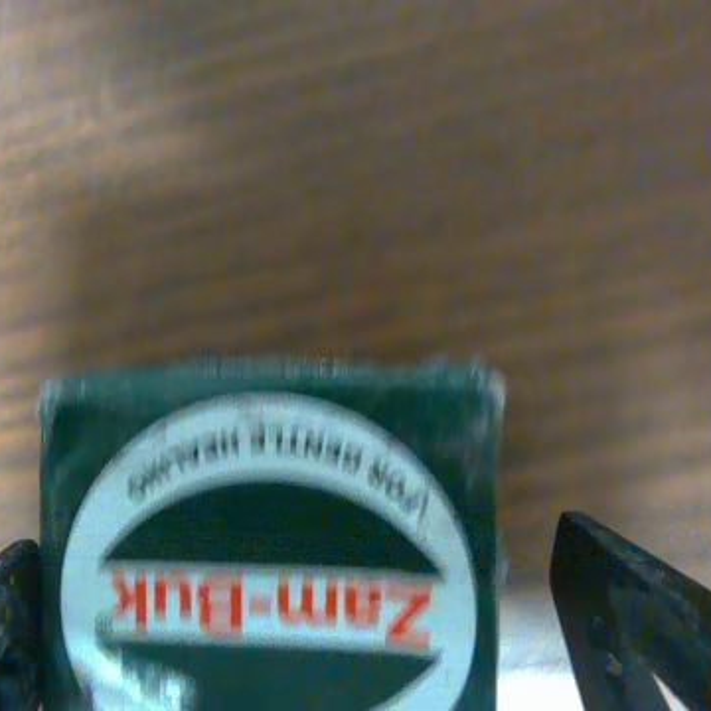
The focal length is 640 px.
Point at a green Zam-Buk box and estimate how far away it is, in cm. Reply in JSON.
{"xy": [271, 520], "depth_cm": 7.4}
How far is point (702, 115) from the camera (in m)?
0.10
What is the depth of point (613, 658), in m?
0.07
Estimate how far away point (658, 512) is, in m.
0.10
